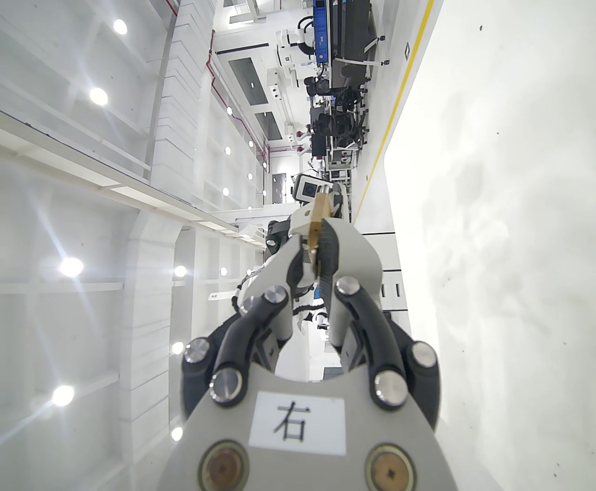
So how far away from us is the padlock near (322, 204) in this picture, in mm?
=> 147 mm or so.
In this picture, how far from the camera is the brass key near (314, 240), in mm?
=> Somewhere near 131 mm.
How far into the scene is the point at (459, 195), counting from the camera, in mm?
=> Looks like 283 mm.
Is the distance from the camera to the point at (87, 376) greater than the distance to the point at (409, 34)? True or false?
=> true
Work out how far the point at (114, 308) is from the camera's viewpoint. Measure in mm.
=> 3088 mm.
